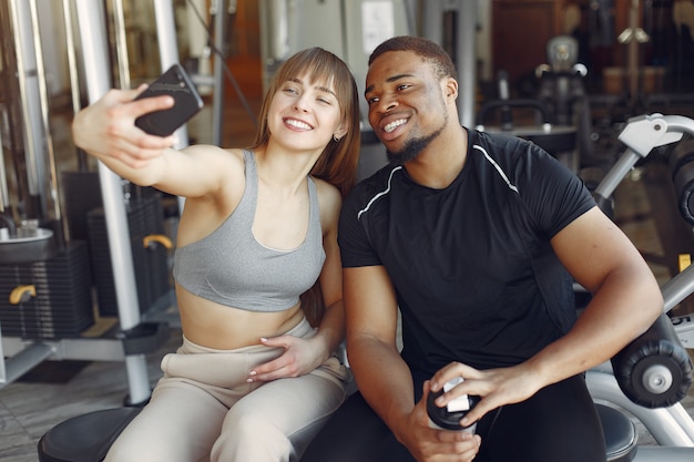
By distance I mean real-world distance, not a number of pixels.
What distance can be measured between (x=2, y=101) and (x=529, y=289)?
1928 mm

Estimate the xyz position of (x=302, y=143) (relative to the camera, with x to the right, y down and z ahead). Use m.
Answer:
(-0.08, -0.16, 1.49)

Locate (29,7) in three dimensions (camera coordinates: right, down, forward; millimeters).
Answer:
(-1003, -707, 2596)

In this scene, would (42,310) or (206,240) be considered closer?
(206,240)

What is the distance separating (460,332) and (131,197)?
5.55 feet

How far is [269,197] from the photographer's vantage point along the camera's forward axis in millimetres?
1531

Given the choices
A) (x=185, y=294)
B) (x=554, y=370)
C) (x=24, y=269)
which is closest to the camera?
(x=554, y=370)

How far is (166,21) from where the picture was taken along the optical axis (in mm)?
2551

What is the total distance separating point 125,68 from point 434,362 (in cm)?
199

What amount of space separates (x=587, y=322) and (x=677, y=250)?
298 centimetres

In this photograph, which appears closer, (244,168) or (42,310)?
(244,168)

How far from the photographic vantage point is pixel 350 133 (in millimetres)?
1646

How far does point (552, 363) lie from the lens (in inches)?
51.3

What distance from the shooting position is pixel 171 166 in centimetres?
127

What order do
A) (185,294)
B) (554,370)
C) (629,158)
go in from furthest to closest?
(629,158) → (185,294) → (554,370)

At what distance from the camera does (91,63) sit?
227 centimetres

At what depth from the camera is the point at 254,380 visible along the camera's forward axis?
4.91ft

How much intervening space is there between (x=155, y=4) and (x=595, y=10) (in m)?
7.55

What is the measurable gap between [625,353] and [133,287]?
1619mm

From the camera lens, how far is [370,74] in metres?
1.56

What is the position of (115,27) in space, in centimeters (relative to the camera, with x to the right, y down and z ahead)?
(-84, -74, 297)

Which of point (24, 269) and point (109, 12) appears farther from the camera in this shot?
point (109, 12)

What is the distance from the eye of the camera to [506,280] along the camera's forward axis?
1490 mm
